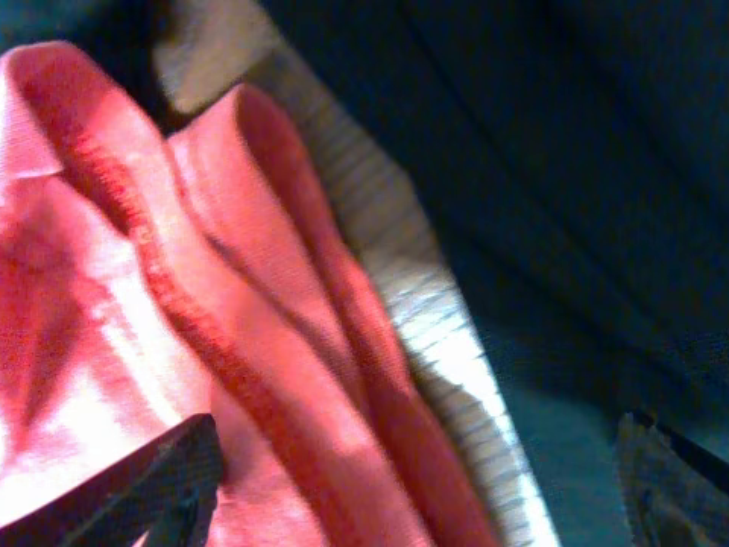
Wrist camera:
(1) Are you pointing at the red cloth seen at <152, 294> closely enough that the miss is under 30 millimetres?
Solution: Nope
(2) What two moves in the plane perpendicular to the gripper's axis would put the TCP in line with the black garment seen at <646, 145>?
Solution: Right: 40 millimetres; up: 56 millimetres
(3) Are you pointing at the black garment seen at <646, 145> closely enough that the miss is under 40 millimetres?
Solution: Nope
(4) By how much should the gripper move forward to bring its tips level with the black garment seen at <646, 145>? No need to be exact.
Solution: Approximately 13 millimetres
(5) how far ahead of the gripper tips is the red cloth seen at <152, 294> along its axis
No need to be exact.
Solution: Approximately 18 millimetres
